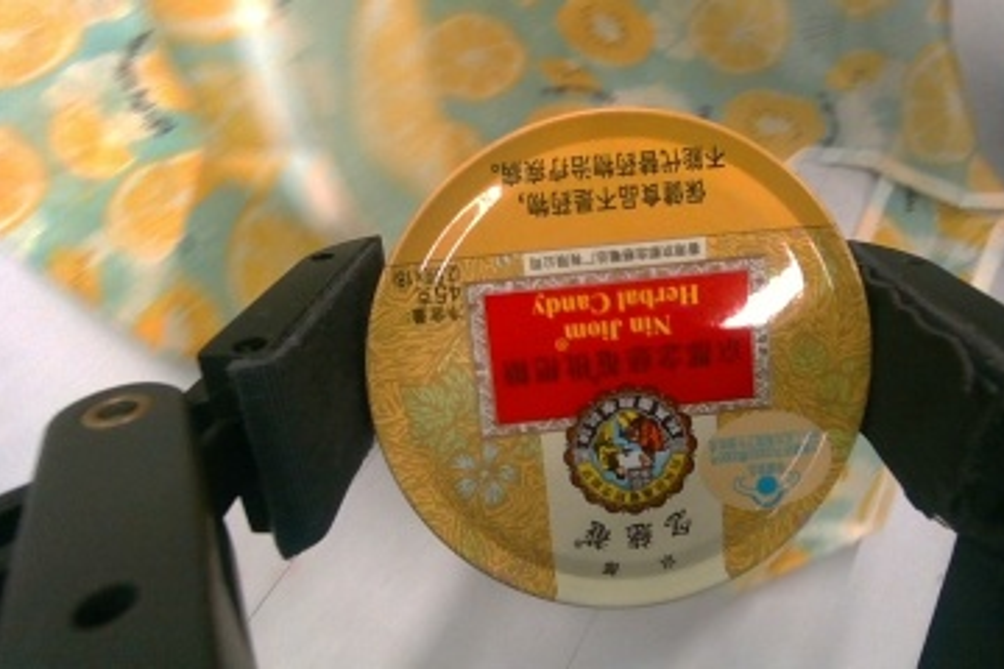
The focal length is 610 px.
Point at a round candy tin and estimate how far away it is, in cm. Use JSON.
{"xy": [620, 330], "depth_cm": 7.7}
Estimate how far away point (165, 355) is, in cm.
20.6
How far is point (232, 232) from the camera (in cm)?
22.3
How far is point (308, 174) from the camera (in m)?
0.239
